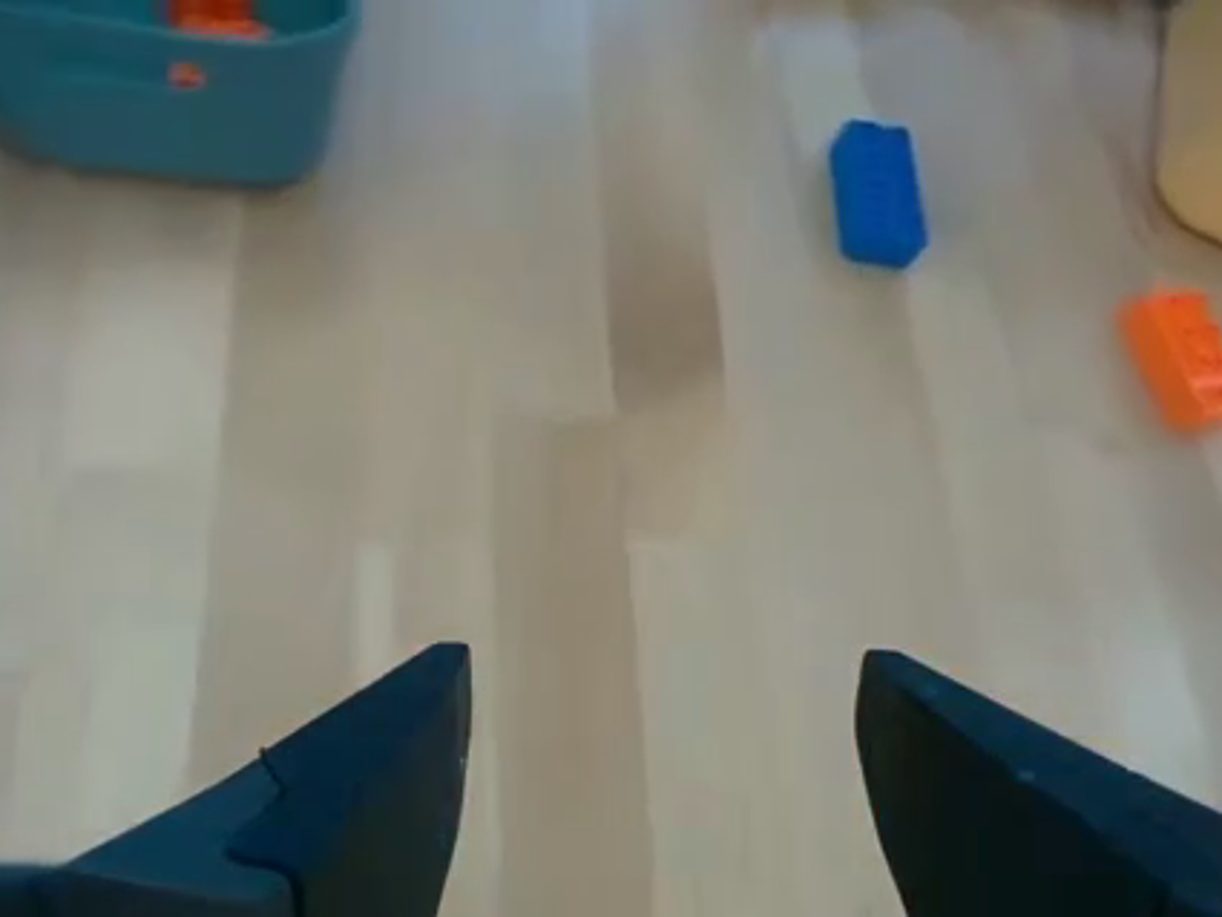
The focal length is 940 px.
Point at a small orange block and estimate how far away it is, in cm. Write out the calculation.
Position in the image: (1191, 372)
Endpoints: (1154, 293), (1218, 422)
Span in the image = sqrt((1218 - 1154)^2 + (422 - 293)^2) = 144 px
Real span: about 6.7 cm
Distance from the camera = focal length * real span / span in the image = 940 * 6.7 / 144 = 43.7 cm
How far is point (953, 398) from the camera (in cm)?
40.1
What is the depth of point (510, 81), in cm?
41.1
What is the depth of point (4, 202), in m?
0.331
